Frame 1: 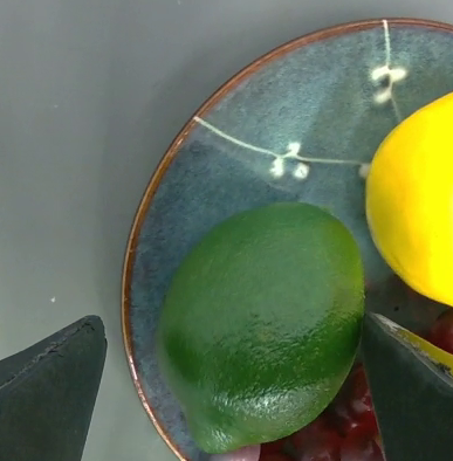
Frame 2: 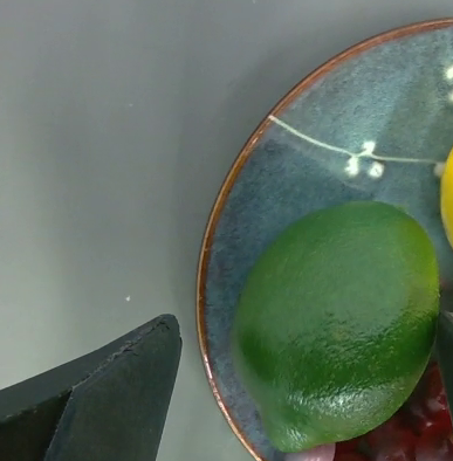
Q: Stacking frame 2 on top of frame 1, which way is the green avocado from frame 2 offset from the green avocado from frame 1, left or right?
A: right
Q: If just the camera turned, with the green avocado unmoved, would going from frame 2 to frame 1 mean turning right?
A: yes
